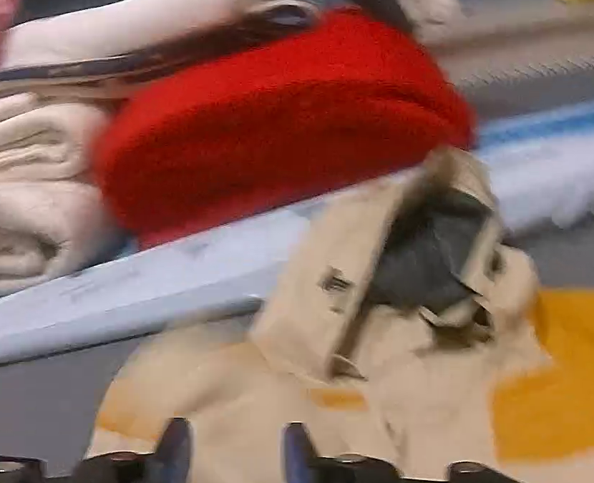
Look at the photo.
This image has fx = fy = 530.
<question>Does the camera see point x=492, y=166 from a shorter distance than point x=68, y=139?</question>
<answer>yep</answer>
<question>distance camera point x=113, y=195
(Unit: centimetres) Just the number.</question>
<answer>86.4</answer>
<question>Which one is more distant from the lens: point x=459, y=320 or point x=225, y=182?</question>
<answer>point x=225, y=182</answer>
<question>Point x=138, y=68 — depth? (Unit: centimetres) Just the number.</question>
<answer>86.8</answer>
